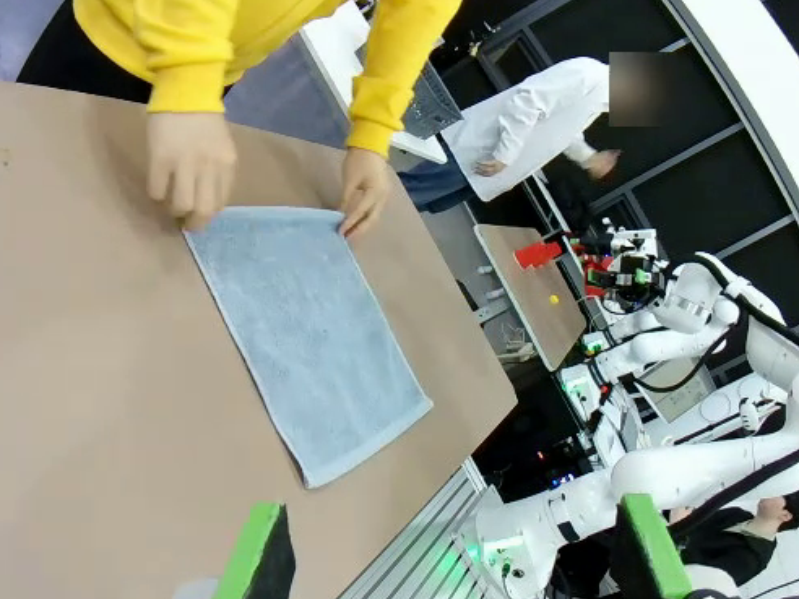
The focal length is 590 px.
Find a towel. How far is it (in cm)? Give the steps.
Pixel: (336, 385)
Edge pixels: (253, 208), (372, 454)
Apparent span = √((372 - 253)² + (454 - 208)²) = 273 px
Physical span ≈ 33.9 cm
Depth = focal length · physical span / apparent span = 590 · 33.9 / 273 = 73.3 cm
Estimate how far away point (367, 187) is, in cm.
84.2
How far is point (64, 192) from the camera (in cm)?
43.6
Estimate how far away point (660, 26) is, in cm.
348.5
